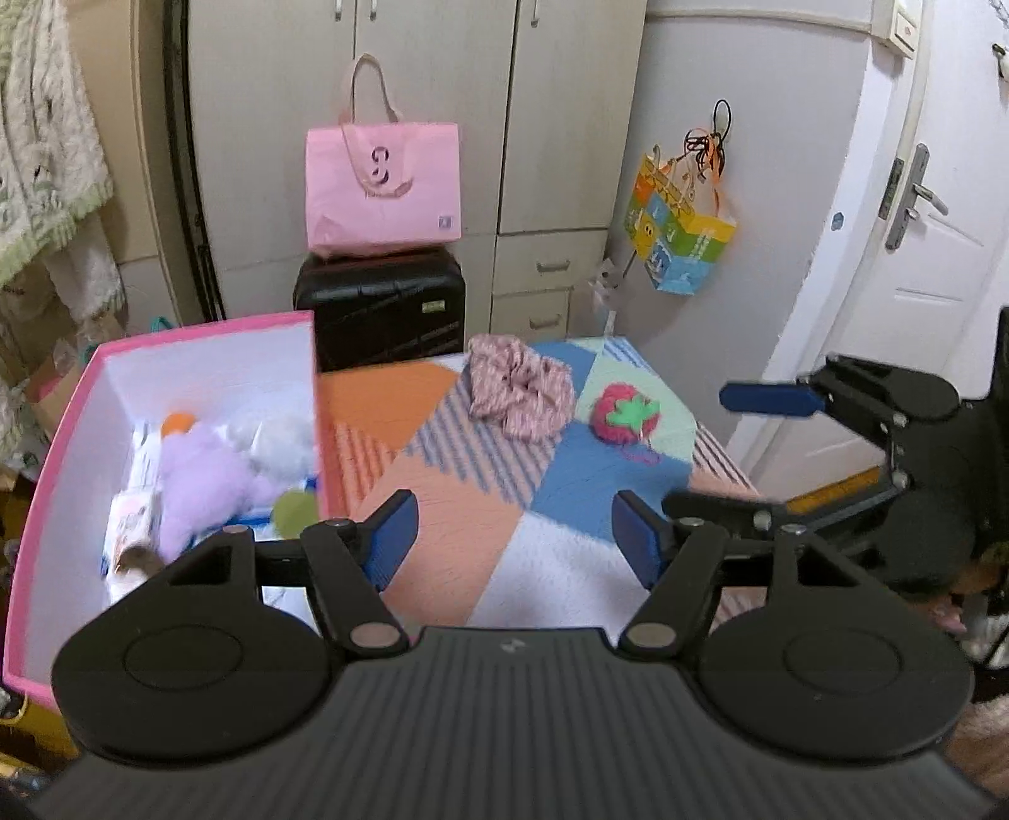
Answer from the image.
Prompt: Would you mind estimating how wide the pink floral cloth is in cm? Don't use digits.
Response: Ten centimetres.

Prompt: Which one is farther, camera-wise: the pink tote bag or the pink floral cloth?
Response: The pink tote bag.

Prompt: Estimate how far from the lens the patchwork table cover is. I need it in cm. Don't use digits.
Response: Thirty-four centimetres.

